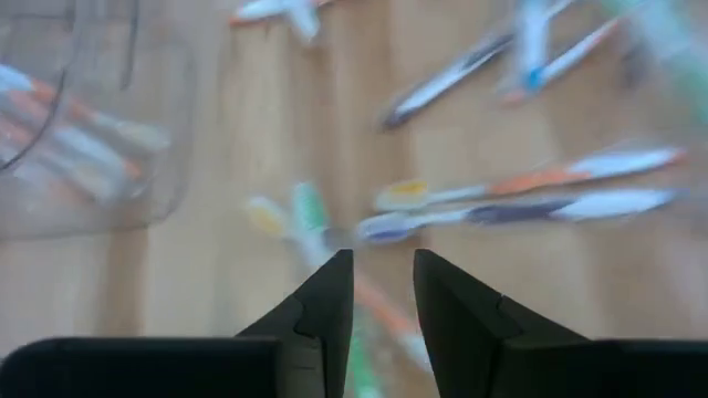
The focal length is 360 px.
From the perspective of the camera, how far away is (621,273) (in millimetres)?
195

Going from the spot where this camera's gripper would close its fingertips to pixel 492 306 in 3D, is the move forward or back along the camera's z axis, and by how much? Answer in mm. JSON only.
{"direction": "back", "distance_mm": 40}

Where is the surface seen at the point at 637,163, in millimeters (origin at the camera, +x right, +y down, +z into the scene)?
(164, -23, 206)

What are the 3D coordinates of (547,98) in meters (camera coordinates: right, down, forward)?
(0.123, -0.067, 0.229)

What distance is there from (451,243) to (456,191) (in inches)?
1.22

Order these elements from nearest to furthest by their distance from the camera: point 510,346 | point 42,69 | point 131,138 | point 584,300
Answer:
point 510,346 → point 584,300 → point 131,138 → point 42,69

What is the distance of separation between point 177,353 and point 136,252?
225 millimetres

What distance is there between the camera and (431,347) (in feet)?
0.291

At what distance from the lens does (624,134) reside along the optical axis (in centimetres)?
21.8

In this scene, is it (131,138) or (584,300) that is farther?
(131,138)

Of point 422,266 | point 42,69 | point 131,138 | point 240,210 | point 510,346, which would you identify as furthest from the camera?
point 42,69

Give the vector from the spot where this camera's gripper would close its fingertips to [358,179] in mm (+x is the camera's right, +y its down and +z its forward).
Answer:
(-8, -33, 114)

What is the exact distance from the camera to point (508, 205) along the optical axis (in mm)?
206

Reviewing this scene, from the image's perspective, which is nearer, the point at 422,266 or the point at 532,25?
the point at 422,266

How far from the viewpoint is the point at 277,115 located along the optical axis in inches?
9.54

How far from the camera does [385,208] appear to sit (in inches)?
7.98

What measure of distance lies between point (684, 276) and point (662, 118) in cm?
9.6

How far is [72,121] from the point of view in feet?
0.808

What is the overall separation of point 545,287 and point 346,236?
4.52 inches

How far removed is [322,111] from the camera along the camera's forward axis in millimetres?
240

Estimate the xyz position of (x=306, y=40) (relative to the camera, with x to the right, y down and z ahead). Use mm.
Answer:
(-36, -117, 257)

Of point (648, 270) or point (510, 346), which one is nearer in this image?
point (510, 346)

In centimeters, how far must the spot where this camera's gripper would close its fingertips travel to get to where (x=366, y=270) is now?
9.9

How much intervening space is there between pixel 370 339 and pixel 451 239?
0.239 feet

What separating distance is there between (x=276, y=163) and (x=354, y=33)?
11.1 centimetres

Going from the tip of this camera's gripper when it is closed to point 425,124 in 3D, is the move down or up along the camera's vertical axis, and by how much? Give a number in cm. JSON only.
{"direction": "up", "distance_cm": 6.9}

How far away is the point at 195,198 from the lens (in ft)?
0.755
